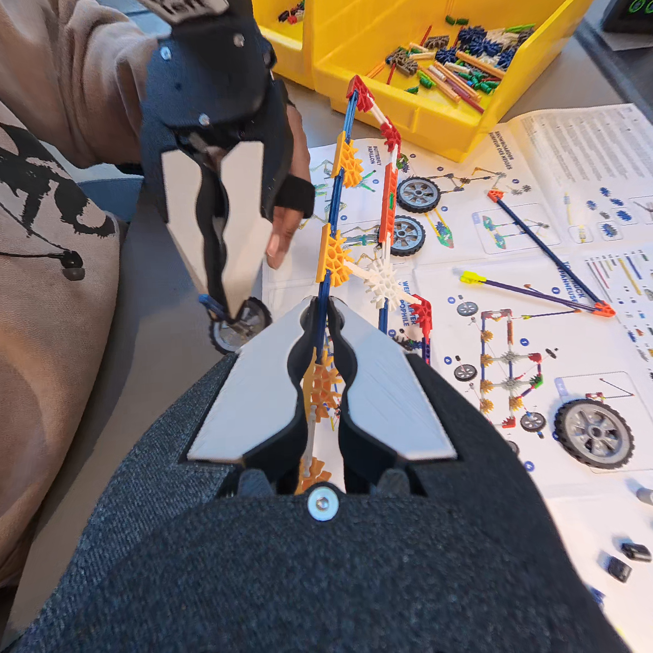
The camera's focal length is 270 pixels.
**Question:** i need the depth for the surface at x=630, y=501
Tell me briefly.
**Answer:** The depth is 17.6 cm.

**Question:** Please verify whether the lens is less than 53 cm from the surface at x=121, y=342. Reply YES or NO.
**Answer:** YES

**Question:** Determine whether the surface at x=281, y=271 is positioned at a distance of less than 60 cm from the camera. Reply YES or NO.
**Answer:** YES

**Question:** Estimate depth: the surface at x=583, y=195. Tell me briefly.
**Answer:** 27.1 cm.

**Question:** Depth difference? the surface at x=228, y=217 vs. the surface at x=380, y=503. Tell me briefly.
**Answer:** 10.8 cm more distance.

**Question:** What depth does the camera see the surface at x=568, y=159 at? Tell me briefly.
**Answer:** About 29.0 cm.

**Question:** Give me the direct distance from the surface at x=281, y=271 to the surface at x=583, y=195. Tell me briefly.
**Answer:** I get 30.8 cm.

